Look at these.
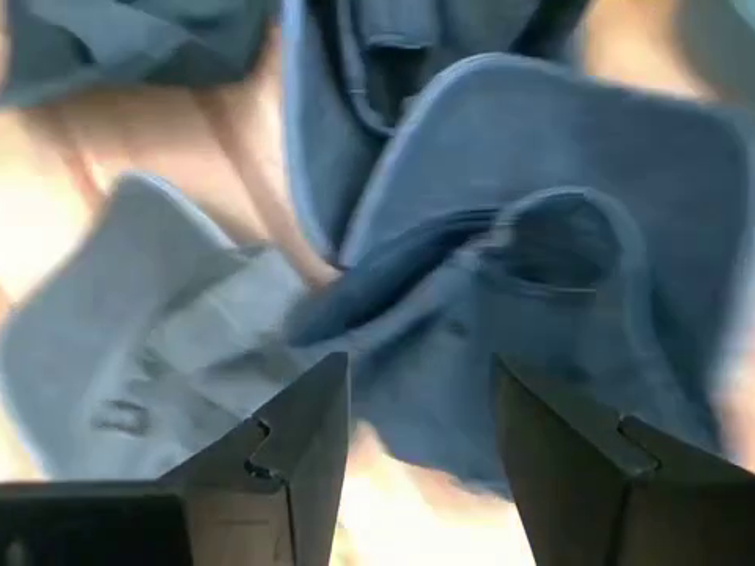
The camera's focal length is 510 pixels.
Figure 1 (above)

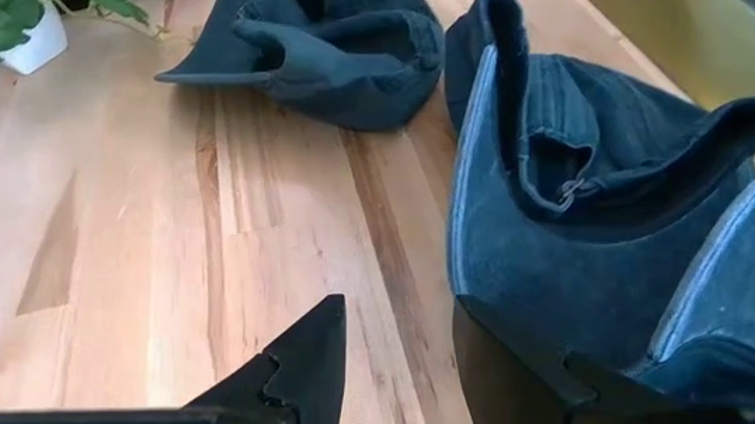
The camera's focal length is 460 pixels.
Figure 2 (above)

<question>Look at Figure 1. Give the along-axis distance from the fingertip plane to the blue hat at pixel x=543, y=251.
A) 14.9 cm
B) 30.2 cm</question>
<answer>A</answer>
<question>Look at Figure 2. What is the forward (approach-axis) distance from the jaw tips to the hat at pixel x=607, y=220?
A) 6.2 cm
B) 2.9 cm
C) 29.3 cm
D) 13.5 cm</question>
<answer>D</answer>
